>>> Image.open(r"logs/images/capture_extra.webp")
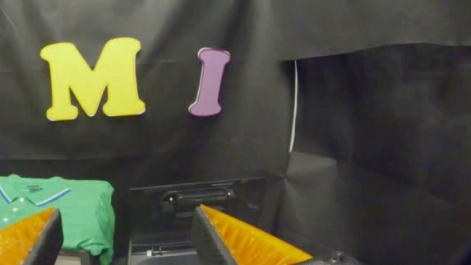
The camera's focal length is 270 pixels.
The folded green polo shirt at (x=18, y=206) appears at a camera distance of 37.5cm.
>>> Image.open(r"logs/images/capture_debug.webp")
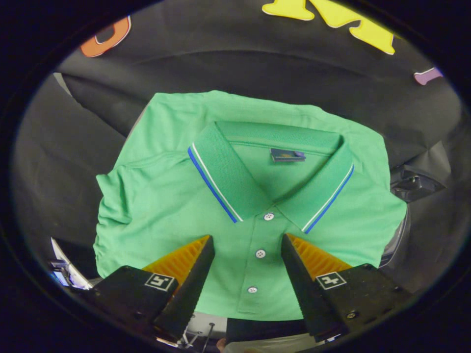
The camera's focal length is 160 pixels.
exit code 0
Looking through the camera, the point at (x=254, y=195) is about 12.7cm away.
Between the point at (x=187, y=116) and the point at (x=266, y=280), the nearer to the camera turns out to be the point at (x=266, y=280).
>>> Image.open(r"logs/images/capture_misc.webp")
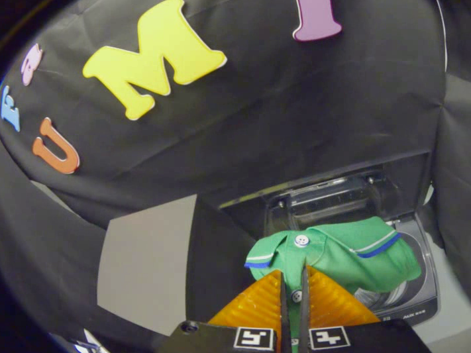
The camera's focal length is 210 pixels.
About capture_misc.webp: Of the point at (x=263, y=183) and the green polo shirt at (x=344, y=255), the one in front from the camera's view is the green polo shirt at (x=344, y=255).
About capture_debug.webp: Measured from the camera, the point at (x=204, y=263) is 10.1cm away.
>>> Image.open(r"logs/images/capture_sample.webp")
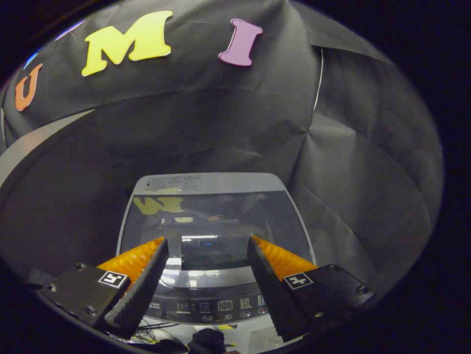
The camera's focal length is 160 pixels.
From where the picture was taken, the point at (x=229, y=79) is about 38.0cm away.
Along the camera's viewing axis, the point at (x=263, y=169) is 63.2cm out.
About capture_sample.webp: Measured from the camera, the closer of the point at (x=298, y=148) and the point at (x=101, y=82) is the point at (x=101, y=82).
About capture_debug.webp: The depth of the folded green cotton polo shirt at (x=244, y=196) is 12.6cm.
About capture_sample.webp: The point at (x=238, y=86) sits 40.5cm from the camera.
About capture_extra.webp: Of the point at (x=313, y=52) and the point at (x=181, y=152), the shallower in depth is the point at (x=313, y=52).
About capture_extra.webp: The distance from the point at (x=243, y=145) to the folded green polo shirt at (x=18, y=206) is 88.5cm.
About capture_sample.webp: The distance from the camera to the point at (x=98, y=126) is 32.8cm.
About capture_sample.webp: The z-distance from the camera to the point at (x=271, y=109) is 48.4cm.
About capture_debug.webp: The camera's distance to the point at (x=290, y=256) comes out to 9.8cm.
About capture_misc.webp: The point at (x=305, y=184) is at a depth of 30.8cm.
